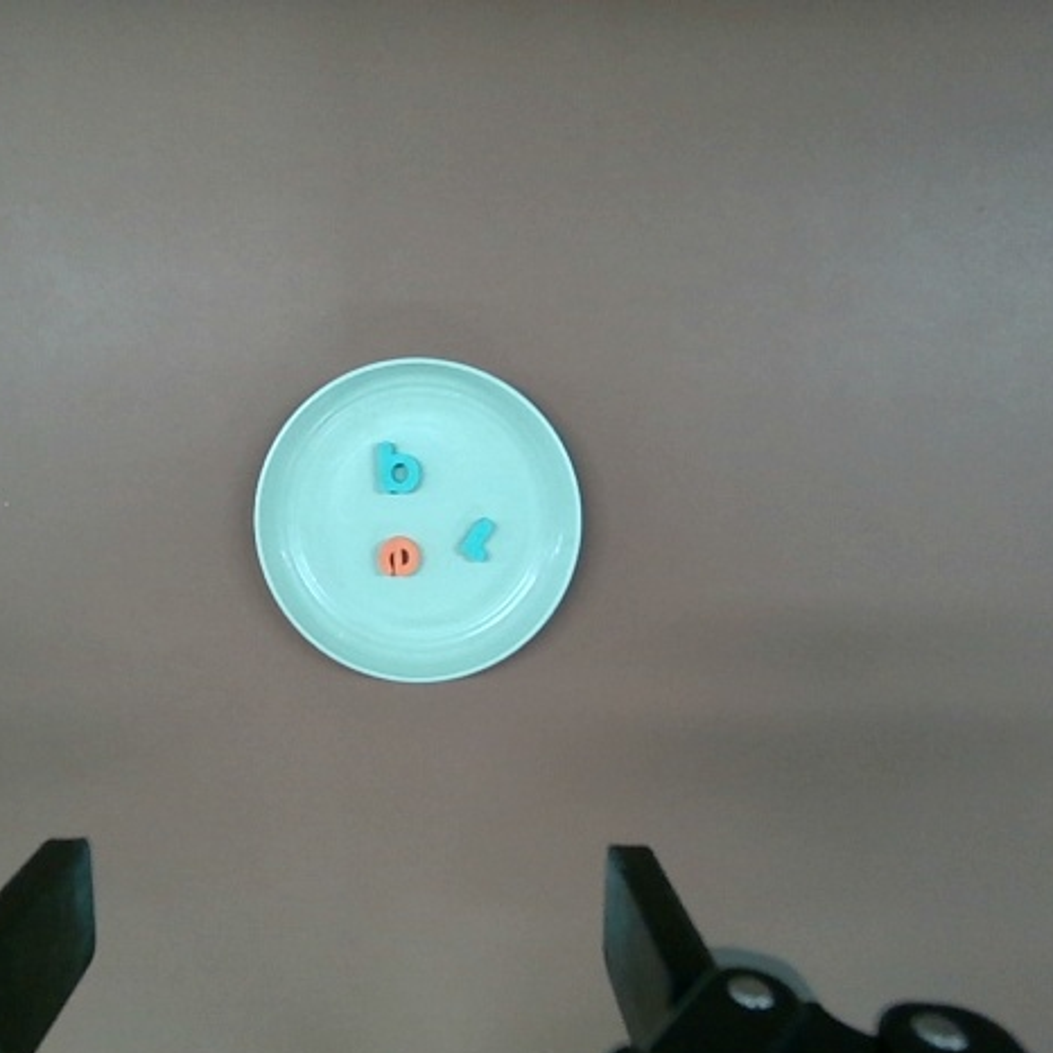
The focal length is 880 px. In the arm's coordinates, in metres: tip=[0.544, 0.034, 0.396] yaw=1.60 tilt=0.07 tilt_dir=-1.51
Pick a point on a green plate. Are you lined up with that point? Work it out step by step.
Green plate: pixel (421, 642)
Where the gripper would land: (434, 566)
Offset right in the image ≈ -0.008 m
Offset up in the image ≈ -0.049 m
Image right, in the arm's axes = (cos(yaw), sin(yaw)) = (cos(1.60), sin(1.60)) = (-0.029, 1.000)
Image up, in the arm's axes = (-sin(yaw), cos(yaw)) = (-1.000, -0.029)
Move = offset right * image right + offset up * image up = -0.008 * (-0.029, 1.000) + (-0.049) * (-1.000, -0.029) = (0.049, -0.007) m
New position = tip + move = (0.544, 0.034) + (0.049, -0.007) = (0.593, 0.027) m
Length of the move = sqrt(0.049^2 + (-0.007)^2) = 0.049 m
Lined up (within 0.02 m)? 0.049 >= 0.02, so no
